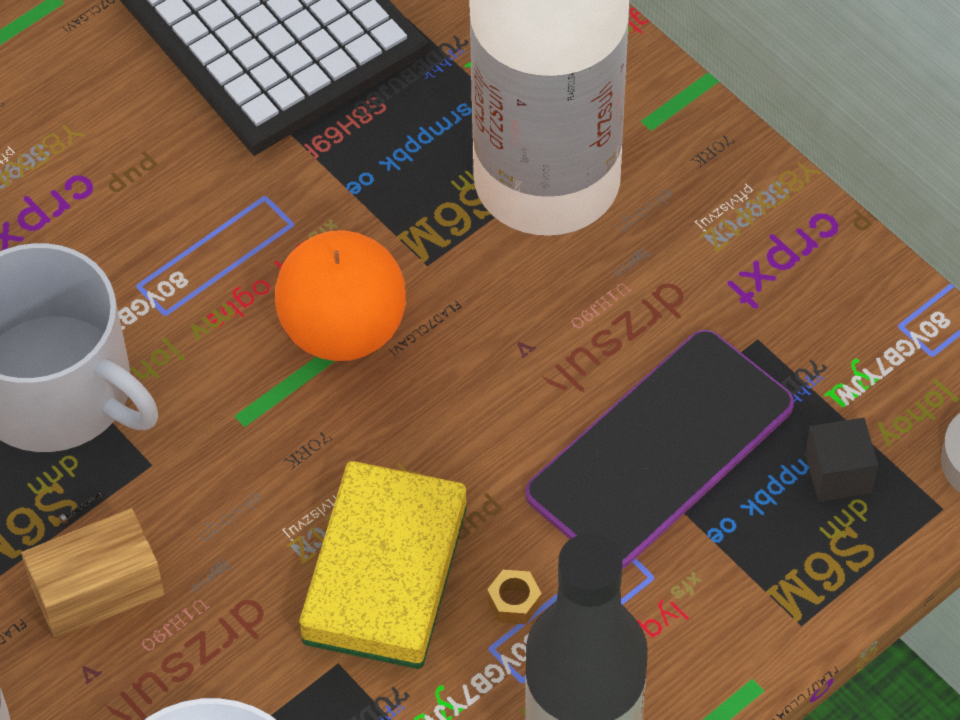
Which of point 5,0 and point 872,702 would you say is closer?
point 5,0

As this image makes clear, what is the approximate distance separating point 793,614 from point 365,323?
28.7 cm

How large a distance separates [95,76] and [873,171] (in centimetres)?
55.1

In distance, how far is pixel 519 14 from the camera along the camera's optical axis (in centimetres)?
160.5

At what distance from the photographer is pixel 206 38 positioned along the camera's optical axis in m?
1.84

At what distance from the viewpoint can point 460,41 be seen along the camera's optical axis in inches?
72.99

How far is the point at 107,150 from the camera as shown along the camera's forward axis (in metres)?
1.81

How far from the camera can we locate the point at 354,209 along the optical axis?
1788mm

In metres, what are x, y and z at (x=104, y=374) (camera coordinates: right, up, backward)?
(-0.206, -0.008, -1.654)

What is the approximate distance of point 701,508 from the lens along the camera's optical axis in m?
1.68

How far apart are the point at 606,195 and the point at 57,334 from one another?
33.0 cm

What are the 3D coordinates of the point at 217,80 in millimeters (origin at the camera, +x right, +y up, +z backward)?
(-159, 169, -1821)

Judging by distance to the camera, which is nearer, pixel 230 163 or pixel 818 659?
pixel 818 659

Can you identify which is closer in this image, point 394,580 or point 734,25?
point 394,580

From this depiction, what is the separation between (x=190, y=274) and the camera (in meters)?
1.76

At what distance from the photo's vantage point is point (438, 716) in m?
1.61

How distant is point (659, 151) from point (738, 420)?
7.76 inches

